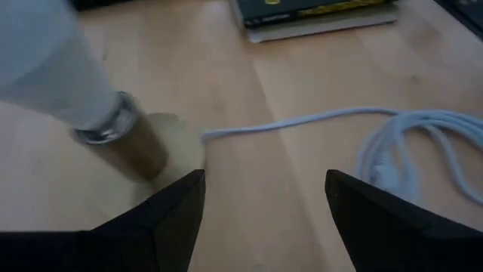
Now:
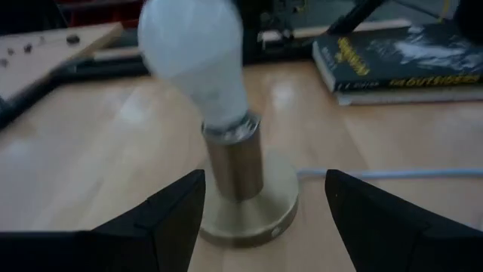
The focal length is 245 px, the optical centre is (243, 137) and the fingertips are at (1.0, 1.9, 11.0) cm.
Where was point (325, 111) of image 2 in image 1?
[236, 53]
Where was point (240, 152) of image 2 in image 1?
[130, 142]
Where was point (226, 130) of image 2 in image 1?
[103, 128]
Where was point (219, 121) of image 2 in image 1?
[86, 126]
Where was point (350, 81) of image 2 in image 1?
[258, 16]
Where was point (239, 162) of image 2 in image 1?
[134, 149]
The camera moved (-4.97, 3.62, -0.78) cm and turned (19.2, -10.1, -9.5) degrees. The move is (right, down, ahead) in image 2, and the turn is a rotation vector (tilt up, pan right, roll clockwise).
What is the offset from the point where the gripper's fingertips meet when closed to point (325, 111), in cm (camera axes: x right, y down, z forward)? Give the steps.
Same point in image 1: (236, 53)
Lens distortion: small
With the camera's turn undone = (236, 53) rotated by (-19.2, 10.1, 9.5) degrees = (286, 141)
Parallax in x = 286 - 325 = -39 px
Pixels from centre = 286 - 243 = 43 px
Depth = (focal length * move right - pixels from centre * move ahead) / parallax = (245 * (-4.97) - 43 * (-0.78)) / (-39) = (-1217.65 - (-33.54)) / (-39) = -1184.11 / (-39) = 30.4 cm
Right of the camera = (x - centre x) * depth / focal length = (325 - 243) * 30.4 / 245 = 10.2 cm
Down from the camera = (y - centre y) * depth / focal length = (111 - 137) * 30.4 / 245 = -3.2 cm
From the fingertips = (right, down, depth) - fingertips = (10.2, -3.2, 30.4) - (1.0, 1.9, 11.0) = (9.2, -5.1, 19.4) cm
Between the fingers? no
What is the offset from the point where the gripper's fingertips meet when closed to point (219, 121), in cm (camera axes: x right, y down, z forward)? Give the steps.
Same point in image 1: (86, 126)
Lens distortion: small
With the camera's turn undone = (86, 126) rotated by (-19.2, 10.1, 9.5) degrees = (135, 186)
Parallax in x = 135 - 219 = -84 px
Pixels from centre = 135 - 243 = -108 px
Depth = (focal length * move right - pixels from centre * move ahead) / parallax = (245 * (-4.97) - (-108) * (-0.78)) / (-84) = (-1217.65 - 84.24) / (-84) = -1301.89 / (-84) = 15.5 cm
Right of the camera = (x - centre x) * depth / focal length = (219 - 243) * 15.5 / 245 = -1.5 cm
Down from the camera = (y - centre y) * depth / focal length = (121 - 137) * 15.5 / 245 = -1.0 cm
From the fingertips = (right, down, depth) - fingertips = (-1.5, -1.0, 15.5) - (1.0, 1.9, 11.0) = (-2.5, -2.9, 4.5) cm
Between the fingers? no
